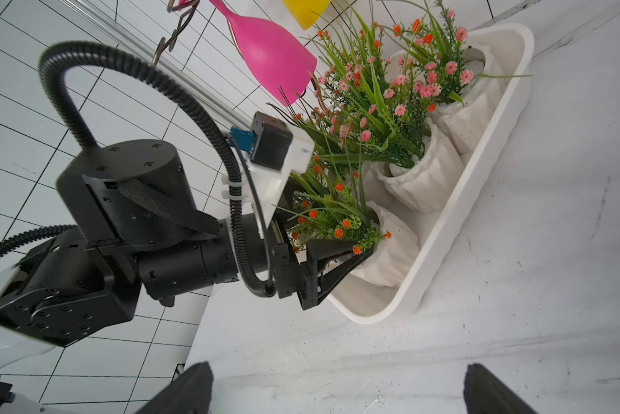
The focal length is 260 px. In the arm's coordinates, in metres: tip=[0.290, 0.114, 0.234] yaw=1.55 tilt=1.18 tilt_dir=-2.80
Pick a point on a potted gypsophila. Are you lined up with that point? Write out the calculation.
Potted gypsophila: at (333, 212)
Where the gripper would land if lowered straight down: (497, 399)
Offset right in the image ≈ -0.075 m
Offset up in the image ≈ 0.152 m
Image right, in the arm's axes = (cos(yaw), sin(yaw)) = (cos(1.55), sin(1.55)) = (0.021, 1.000)
Image up, in the arm's axes = (-sin(yaw), cos(yaw)) = (-1.000, 0.021)
Move = offset right × image right + offset up × image up = -0.075 × (0.021, 1.000) + 0.152 × (-1.000, 0.021) = (-0.154, -0.072) m
Target = tip + move = (0.290, 0.114) + (-0.154, -0.072) = (0.136, 0.042) m
Length of the move = √((-0.154)² + (-0.072)²) = 0.170 m
Lined up (within 0.02 m)? 0.170 ≥ 0.02, so no
